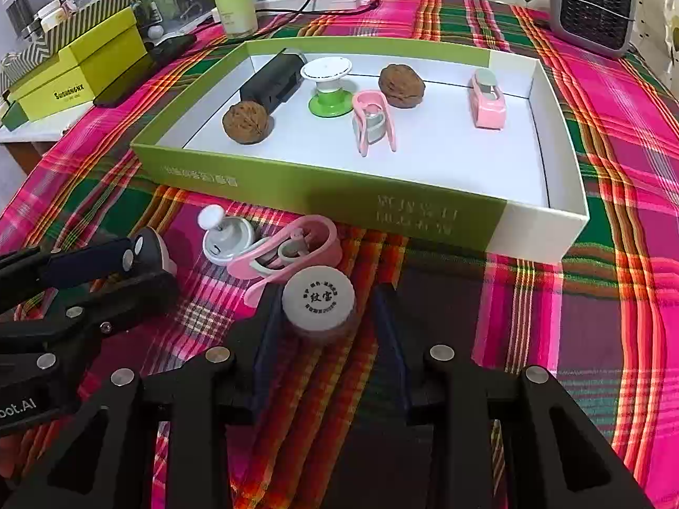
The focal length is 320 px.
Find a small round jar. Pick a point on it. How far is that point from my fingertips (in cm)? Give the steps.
Where the fingertips would meet: at (328, 300), depth ≈ 12.9 cm
Small round jar: at (319, 300), depth ≈ 11.2 cm
Ahead = object depth − fingertip depth = 11.2 − 12.9 = -1.7 cm
Right of the fingertips ≈ -0.3 cm
Down from the fingertips ≈ -0.5 cm
Straight-line distance = √(ahead² + right² + down²) = √((-1.7)² + (-0.3)² + (-0.5)²) = 1.8 cm
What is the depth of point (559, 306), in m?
0.108
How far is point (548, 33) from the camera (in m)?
0.297
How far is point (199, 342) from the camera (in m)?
0.125
